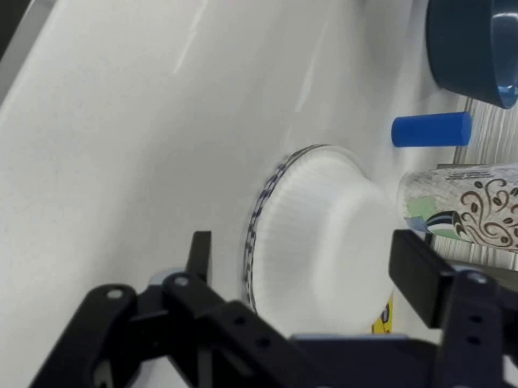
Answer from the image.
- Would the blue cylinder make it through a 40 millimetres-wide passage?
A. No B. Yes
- B.
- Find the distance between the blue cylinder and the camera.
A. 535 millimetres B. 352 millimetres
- B.
